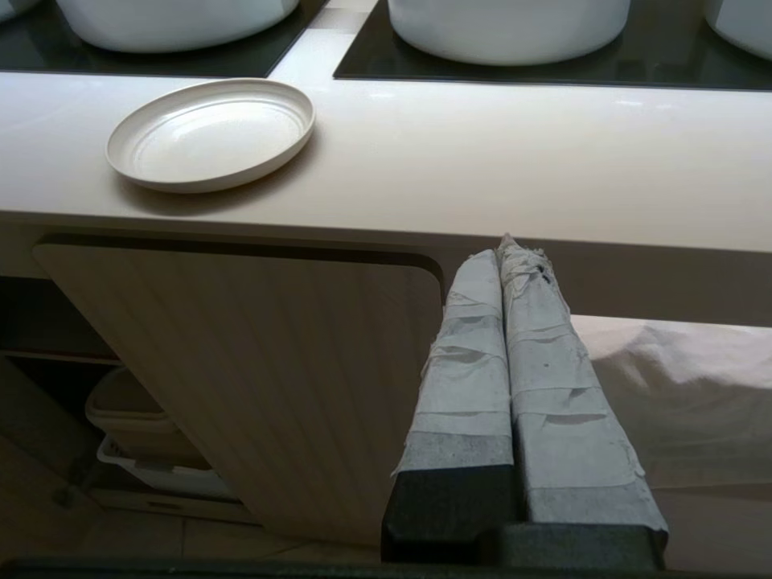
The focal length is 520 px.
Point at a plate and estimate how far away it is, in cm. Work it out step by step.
Position in the image: (217, 133)
Opposite edges: (108, 159), (314, 114)
Size in the image = sqrt((314 - 108)**2 + (159 - 114)**2) = 211 px
Real size ~ 19.4 cm
Distance from the camera = focal length * real size / size in the image = 520 * 19.4 / 211 = 47.8 cm
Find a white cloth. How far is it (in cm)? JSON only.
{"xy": [753, 404], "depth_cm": 68.3}
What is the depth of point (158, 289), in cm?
51.0
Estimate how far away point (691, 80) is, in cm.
58.8
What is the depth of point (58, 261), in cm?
49.3
